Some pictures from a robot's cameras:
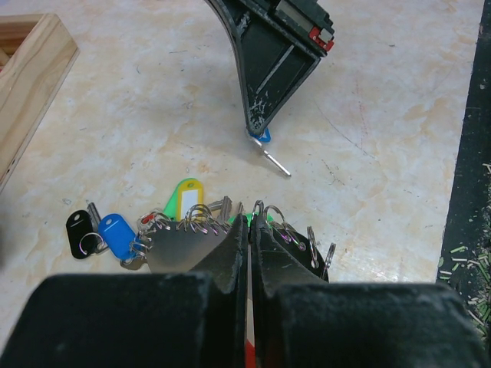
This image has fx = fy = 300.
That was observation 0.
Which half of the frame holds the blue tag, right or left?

left

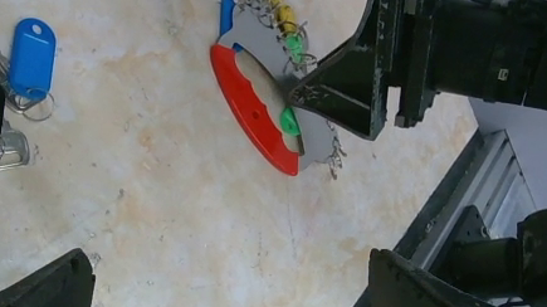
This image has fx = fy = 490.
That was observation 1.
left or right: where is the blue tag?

left

